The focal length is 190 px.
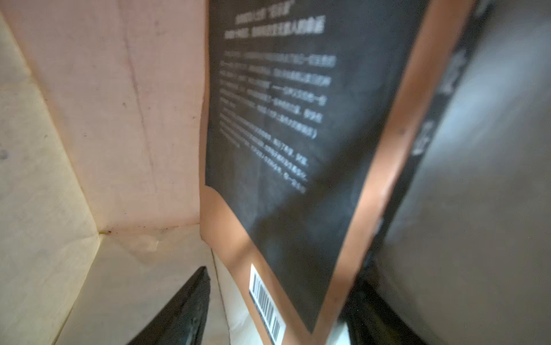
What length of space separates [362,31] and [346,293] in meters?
0.080

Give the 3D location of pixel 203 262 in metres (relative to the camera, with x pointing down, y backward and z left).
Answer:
(0.093, -0.205, 0.073)

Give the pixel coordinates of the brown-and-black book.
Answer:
(298, 149)

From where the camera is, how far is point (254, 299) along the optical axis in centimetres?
12.9

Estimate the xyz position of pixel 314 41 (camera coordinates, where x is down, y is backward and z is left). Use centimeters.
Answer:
(-3.8, -6.2, -1.4)

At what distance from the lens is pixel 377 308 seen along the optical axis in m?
0.067

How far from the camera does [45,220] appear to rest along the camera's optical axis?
13.9 centimetres

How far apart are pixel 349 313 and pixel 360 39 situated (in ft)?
0.296

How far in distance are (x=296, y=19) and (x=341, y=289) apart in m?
0.092

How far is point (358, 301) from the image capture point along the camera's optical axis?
0.249 ft

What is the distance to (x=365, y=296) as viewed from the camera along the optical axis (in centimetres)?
7.2

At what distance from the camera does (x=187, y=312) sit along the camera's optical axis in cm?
7.3

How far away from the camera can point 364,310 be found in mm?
71

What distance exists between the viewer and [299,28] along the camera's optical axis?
0.065 meters
